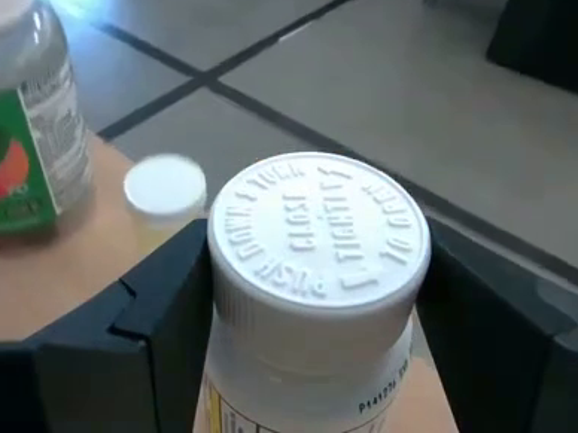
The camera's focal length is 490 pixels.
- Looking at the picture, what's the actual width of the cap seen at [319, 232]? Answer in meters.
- 0.039 metres.
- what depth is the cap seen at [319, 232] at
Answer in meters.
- 0.091 metres.
